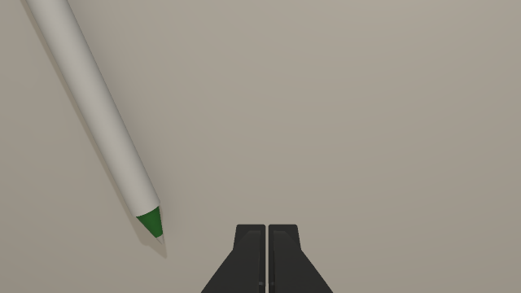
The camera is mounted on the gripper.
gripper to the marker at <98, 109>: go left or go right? left
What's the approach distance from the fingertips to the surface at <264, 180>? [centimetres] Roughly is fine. 4 cm
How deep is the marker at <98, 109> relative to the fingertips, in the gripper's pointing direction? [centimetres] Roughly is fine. 3 cm
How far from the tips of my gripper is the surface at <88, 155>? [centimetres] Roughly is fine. 9 cm
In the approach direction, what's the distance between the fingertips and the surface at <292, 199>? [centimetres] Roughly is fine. 4 cm
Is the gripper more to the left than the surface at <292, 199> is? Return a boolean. true
